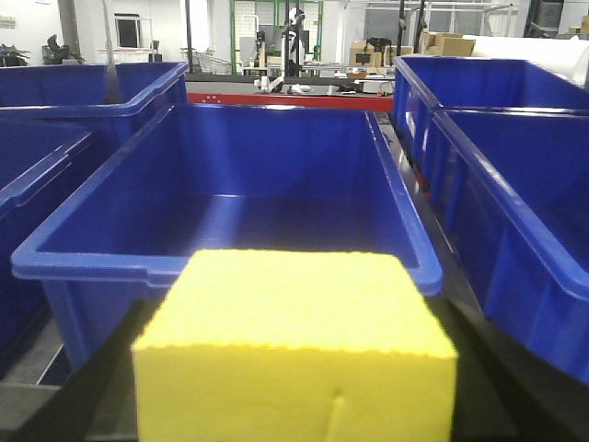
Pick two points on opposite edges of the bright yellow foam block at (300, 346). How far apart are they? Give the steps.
Real size ≈ 5.0 cm
Edges: (133, 346), (452, 346)
Apparent size = 452 - 133 = 319 px
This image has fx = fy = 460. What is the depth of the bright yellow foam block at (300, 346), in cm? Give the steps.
Depth = focal length × real size / apparent size = 460 × 5.0 / 319 = 7.2 cm
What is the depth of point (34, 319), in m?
0.514
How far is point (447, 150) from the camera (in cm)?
72.5
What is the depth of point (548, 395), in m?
0.075
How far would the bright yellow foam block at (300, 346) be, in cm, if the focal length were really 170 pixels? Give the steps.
Depth = focal length × real size / apparent size = 170 × 5.0 / 319 = 2.7 cm
